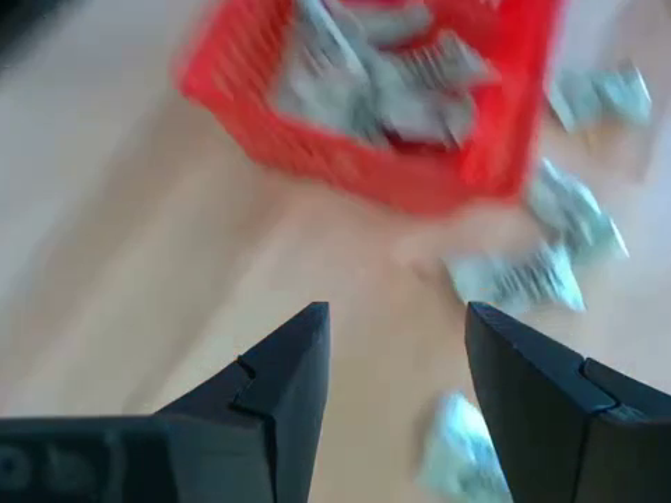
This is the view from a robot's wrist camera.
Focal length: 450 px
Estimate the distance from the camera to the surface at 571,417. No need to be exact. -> About 6 centimeters.
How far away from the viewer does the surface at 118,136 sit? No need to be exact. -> About 20 centimeters.
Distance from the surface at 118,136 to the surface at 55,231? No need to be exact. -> About 5 centimeters.
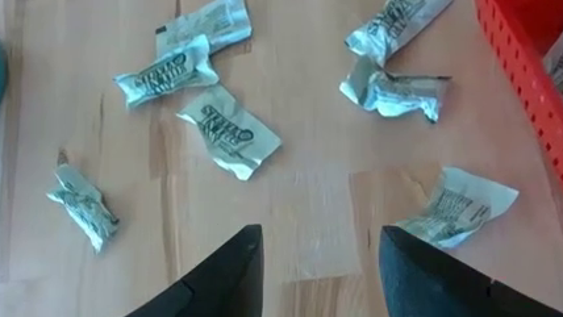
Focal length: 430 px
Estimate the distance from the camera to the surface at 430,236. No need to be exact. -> About 18 centimeters.
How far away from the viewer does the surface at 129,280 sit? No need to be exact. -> About 23 centimeters.
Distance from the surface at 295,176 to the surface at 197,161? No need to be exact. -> About 6 centimeters.
